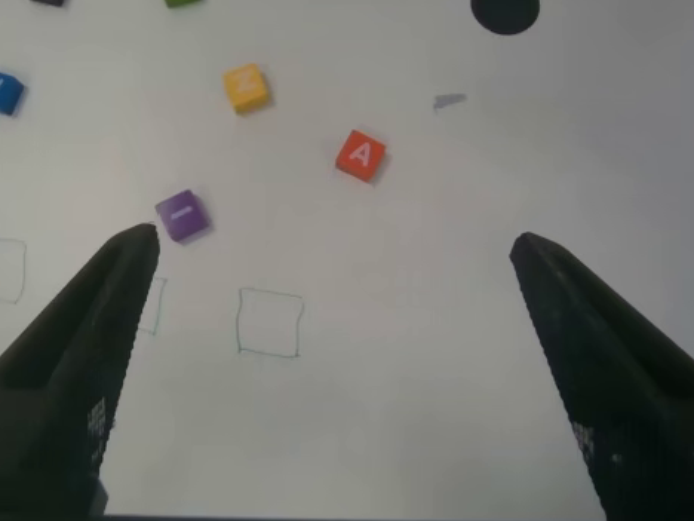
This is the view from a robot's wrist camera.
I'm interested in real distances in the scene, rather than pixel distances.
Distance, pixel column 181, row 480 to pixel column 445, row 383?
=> 21.2 cm
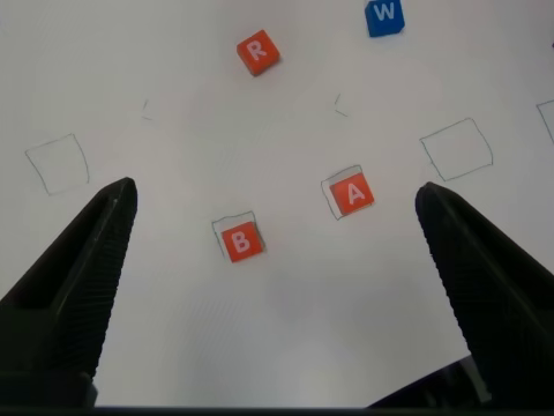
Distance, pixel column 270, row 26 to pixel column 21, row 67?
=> 24.6 cm
